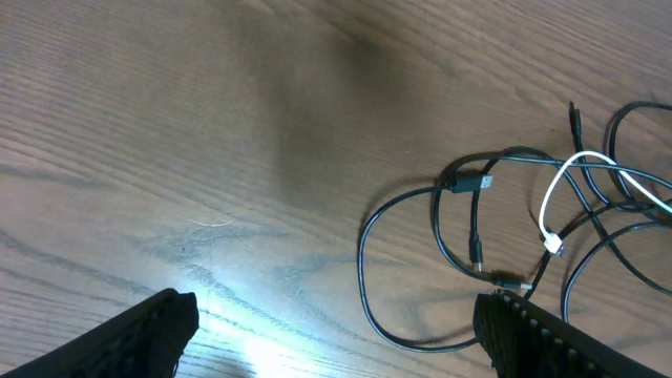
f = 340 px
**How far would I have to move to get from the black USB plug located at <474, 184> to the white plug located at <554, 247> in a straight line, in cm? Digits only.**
10.6

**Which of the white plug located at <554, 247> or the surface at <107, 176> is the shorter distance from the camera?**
surface at <107, 176>

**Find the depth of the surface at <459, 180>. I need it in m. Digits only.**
0.314

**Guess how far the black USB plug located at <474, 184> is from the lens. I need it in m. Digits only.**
0.317

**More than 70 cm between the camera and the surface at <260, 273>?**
No

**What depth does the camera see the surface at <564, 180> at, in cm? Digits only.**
33.8

